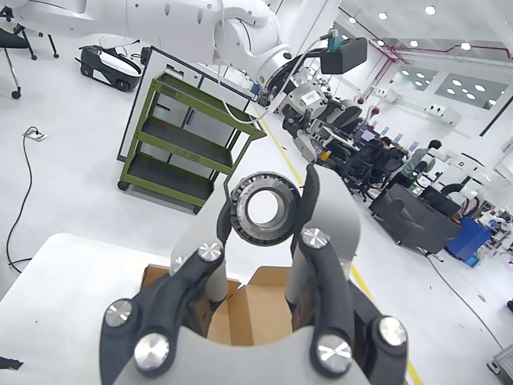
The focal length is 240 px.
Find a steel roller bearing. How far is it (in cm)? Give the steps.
Pixel: (274, 232)
Opposite edges: (265, 172), (265, 245)
Size in the image = 245 − 172 = 73 px
Actual size ≈ 3.8 cm
Depth = focal length × actual size / size in the image = 240 × 3.8 / 73 = 12.5 cm
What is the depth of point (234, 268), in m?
1.497
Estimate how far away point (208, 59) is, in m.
0.408
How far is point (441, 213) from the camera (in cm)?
303.8
